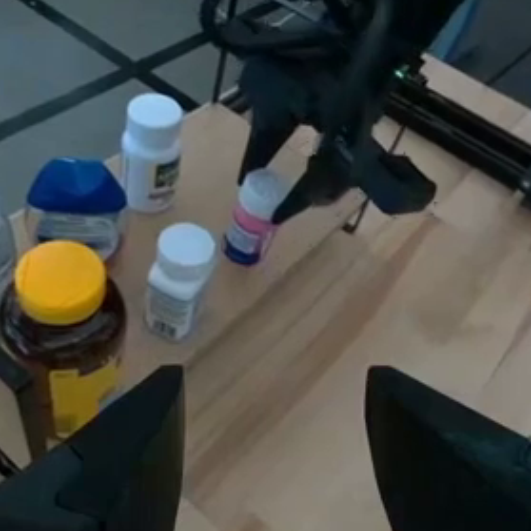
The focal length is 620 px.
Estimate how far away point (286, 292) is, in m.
0.58
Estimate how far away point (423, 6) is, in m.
0.35
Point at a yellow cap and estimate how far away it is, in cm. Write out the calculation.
Pixel: (61, 273)
Edges: (16, 282), (105, 282)
Size in pixels = 105 − 16 = 89 px
Actual size ≈ 4.5 cm
Distance from the camera = focal length × actual size ÷ size in pixels = 620 × 4.5 ÷ 89 = 31.3 cm
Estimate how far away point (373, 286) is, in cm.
60.1
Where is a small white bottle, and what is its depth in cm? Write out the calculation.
Pixel: (155, 113)
Edges: (147, 212), (154, 94)
Size in pixels = √((154 − 147)² + (212 − 94)²) = 118 px
Actual size ≈ 10.0 cm
Distance from the camera = focal length × actual size ÷ size in pixels = 620 × 10.0 ÷ 118 = 52.5 cm
